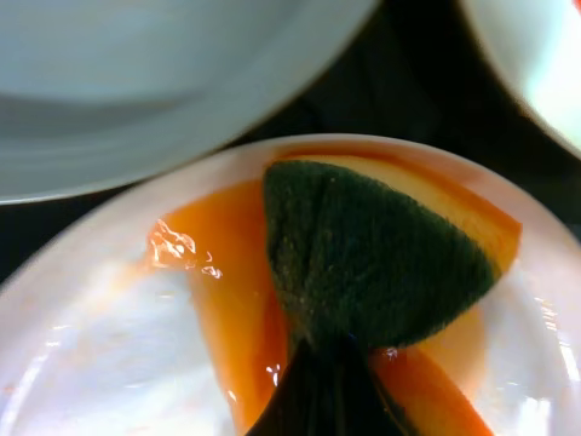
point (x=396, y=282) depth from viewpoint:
95 mm
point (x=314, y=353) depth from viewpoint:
82 mm
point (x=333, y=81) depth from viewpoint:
111 mm
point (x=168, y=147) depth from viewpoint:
91 mm
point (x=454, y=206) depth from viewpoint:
111 mm
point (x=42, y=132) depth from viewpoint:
93 mm
